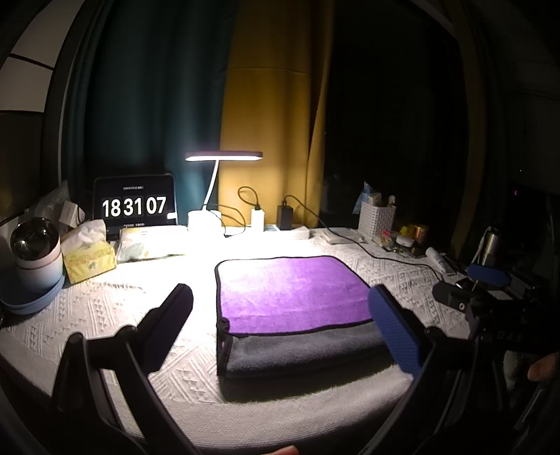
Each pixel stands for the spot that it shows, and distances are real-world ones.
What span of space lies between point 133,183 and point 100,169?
0.148 metres

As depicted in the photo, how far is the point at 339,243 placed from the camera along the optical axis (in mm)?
630

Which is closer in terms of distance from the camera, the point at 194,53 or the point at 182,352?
the point at 182,352

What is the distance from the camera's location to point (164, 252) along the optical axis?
0.434m

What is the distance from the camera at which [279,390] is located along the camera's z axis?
0.193 metres

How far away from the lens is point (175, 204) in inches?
21.71

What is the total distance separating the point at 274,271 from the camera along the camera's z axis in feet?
1.474

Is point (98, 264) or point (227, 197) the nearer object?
point (98, 264)

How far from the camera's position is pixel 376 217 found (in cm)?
64.6

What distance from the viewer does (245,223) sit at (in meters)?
0.622

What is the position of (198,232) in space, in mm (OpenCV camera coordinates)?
(-214, 16, 549)

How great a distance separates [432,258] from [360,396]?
0.500 m

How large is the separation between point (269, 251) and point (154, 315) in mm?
470

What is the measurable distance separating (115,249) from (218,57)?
0.594 metres

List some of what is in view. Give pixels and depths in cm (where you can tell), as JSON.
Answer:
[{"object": "folded towel", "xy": [291, 298], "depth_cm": 36.7}, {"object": "clock display", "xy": [135, 205], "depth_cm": 48.4}, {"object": "cup", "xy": [35, 252]}, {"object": "white textured table cover", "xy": [116, 315], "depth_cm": 24.4}, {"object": "tissue box", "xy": [89, 259]}, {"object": "lit desk lamp", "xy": [224, 158], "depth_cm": 40.0}]

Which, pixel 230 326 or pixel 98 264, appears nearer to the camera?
pixel 230 326

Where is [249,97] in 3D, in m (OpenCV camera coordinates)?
(-0.081, -0.355, 0.513)

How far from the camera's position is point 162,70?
432 millimetres
